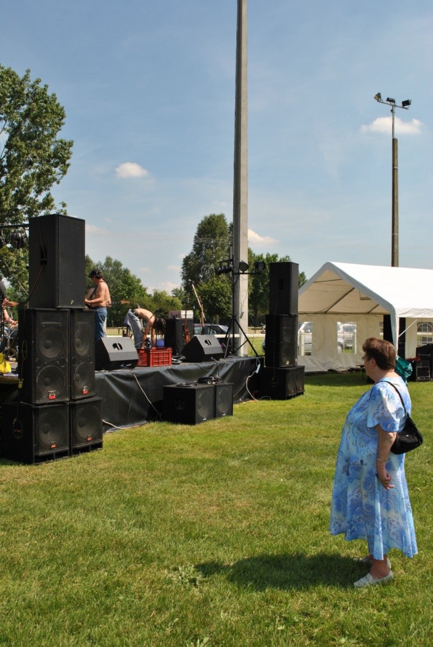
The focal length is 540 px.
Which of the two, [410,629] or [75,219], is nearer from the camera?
[410,629]

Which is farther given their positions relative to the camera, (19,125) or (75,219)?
(19,125)

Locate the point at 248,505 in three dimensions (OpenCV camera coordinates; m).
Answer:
(0.25, 1.43, 4.20)

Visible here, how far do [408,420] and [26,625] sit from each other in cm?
213

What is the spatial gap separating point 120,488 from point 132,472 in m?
0.49

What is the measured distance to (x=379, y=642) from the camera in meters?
2.43

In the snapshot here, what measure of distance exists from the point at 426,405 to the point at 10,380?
691cm

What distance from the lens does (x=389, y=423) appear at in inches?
107

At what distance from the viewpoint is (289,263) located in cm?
1056

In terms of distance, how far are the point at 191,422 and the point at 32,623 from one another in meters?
5.01

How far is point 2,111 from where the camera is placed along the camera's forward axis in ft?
74.5

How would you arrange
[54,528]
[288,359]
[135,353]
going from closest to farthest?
[54,528] → [135,353] → [288,359]

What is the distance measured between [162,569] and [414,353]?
1184 centimetres

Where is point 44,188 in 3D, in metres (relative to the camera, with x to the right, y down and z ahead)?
(-7.52, -5.90, 23.48)

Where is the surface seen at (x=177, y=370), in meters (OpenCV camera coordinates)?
(-0.60, 0.73, 8.28)

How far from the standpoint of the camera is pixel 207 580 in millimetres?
2965

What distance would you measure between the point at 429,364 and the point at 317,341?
324 cm

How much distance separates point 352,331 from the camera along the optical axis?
16.1m

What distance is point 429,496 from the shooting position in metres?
4.39

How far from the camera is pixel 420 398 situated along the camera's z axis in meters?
10.2

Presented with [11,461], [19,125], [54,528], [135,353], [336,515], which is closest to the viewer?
[336,515]

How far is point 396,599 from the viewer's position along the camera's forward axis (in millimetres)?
2789

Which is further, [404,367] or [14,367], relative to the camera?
[404,367]
